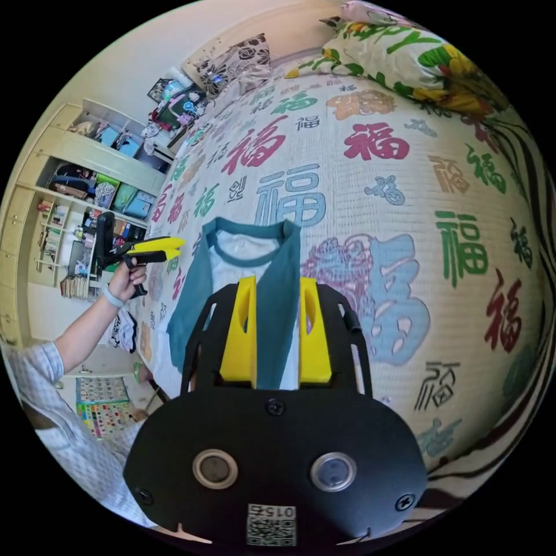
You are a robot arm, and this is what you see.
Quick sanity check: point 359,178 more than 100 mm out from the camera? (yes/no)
yes

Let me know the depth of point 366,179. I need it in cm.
21.4 cm

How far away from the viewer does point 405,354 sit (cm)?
16.4 cm

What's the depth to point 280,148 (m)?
0.314 m

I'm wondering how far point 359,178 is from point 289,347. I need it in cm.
29.7 cm

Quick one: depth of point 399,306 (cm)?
17.8 cm

